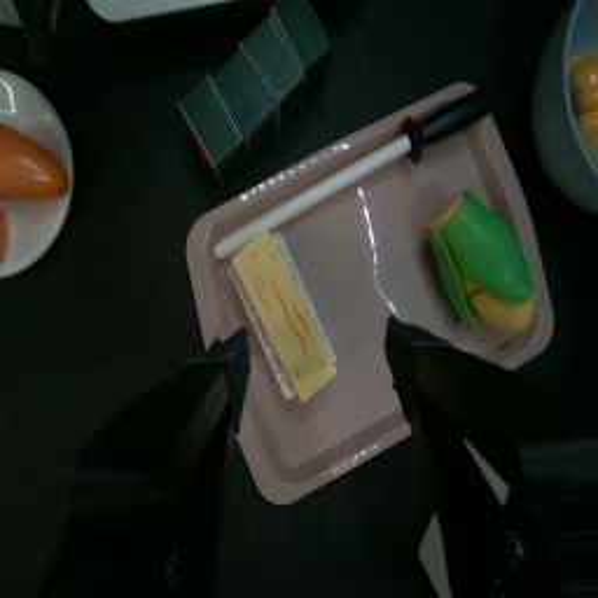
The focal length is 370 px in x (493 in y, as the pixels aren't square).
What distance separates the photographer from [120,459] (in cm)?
7.2

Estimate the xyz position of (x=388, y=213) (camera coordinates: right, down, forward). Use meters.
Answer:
(0.063, -0.045, 0.254)

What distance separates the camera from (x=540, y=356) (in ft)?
0.83

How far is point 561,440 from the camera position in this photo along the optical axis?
7.2cm

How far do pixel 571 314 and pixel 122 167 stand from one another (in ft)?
1.06

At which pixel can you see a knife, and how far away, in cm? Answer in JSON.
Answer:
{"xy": [351, 176], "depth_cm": 24.4}

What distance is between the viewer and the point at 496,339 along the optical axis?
0.821ft

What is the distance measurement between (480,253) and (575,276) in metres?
0.09

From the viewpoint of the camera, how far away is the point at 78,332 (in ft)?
0.79

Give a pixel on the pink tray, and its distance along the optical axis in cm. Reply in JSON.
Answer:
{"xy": [395, 246], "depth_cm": 25.3}

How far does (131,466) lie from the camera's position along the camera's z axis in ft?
0.23

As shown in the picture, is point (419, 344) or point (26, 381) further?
point (26, 381)

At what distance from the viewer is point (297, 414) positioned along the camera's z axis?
240mm

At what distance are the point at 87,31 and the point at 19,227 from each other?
0.12m

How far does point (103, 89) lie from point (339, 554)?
28.8 centimetres

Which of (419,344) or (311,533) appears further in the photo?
(311,533)

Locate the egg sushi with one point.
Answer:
(286, 318)

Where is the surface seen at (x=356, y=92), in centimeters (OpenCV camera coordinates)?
(4.1, -11.2, 26.2)

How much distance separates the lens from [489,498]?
0.344 ft
